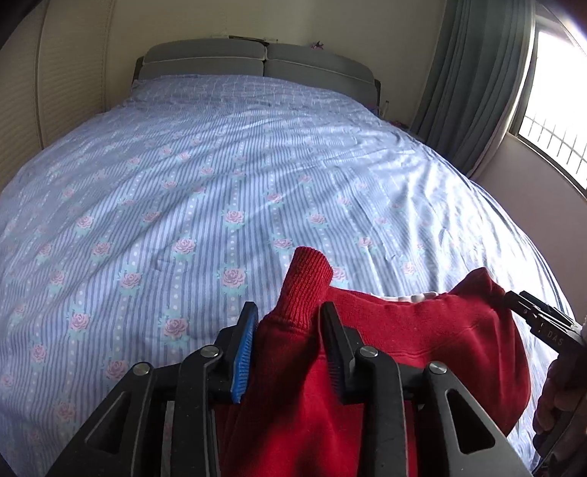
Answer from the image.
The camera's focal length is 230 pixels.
The camera is separated from the spot at x=458, y=217 by 42.8 cm.
Of the spot at x=157, y=287 and the spot at x=440, y=248, the one with the larger depth is the spot at x=440, y=248.
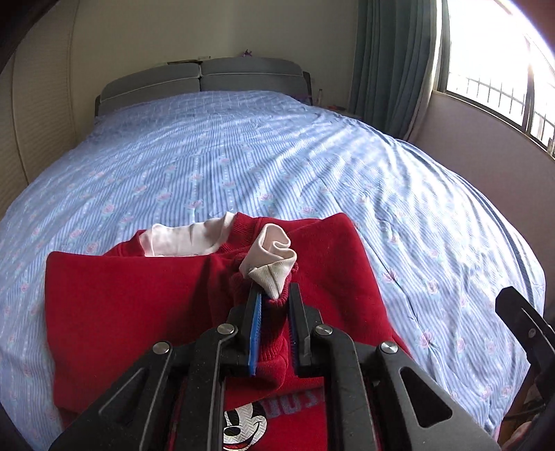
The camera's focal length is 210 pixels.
The camera is separated from the spot at x=422, y=190 by 37.5 cm.
Of the spot at x=392, y=250 and the spot at x=241, y=137, the one with the larger depth is the spot at x=241, y=137.
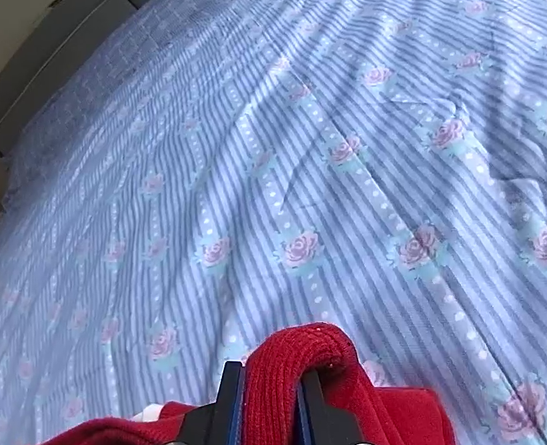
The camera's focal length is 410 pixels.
The camera is separated from the spot at x=160, y=193 by 35.2 cm.
Of the spot at x=170, y=308 and the spot at x=221, y=97, the one with the larger depth is the spot at x=221, y=97.
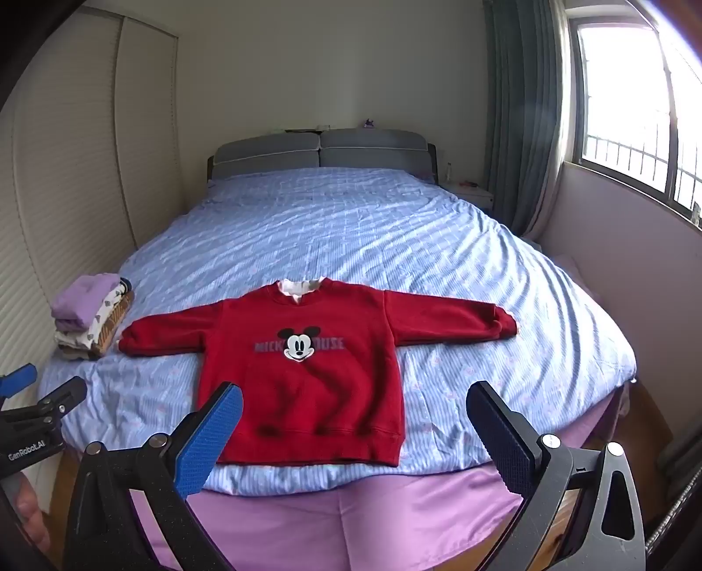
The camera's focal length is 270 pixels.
The camera is separated from the spot at x=381, y=511 by 27.3 cm.
Of the spot at x=410, y=430 and the spot at x=155, y=129, the one with the larger depth is the spot at x=155, y=129.
